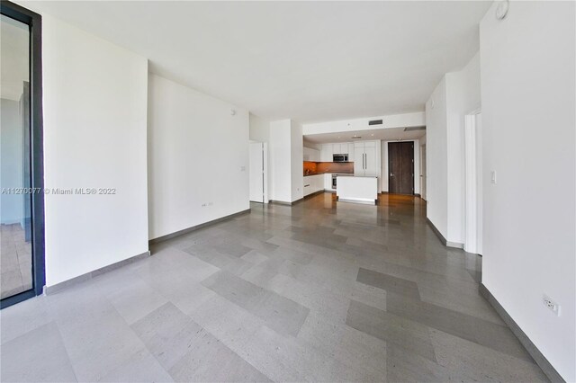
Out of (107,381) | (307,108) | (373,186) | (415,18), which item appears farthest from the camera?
(373,186)

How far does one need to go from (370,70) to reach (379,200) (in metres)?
5.23

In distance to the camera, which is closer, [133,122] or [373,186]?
[133,122]

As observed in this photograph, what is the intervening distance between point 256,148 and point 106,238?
4.92 metres

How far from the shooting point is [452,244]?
10.0 feet

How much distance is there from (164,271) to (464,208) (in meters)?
4.43

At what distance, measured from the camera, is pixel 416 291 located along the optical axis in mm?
1997

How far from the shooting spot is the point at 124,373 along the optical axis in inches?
48.1

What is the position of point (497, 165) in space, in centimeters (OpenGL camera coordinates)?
(190, 23, -172)

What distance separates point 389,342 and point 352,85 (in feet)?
12.9

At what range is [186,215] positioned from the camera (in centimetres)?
381

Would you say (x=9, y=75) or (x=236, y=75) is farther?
(x=236, y=75)

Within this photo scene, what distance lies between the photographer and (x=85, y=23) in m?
2.12

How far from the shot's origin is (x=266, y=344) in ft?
4.65

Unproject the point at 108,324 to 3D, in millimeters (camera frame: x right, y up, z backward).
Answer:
(-1537, -1137, -1626)

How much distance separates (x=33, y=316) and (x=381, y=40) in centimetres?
461

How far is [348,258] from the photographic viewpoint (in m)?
2.75

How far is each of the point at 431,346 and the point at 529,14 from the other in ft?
8.14

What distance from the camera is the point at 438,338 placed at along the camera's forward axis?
145cm

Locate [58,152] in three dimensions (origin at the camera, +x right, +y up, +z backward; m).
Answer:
(-2.50, 0.43, -2.06)

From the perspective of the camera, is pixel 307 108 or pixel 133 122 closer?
pixel 133 122

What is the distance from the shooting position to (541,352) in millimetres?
1236

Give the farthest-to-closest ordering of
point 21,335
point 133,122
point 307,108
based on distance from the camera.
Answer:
1. point 307,108
2. point 133,122
3. point 21,335
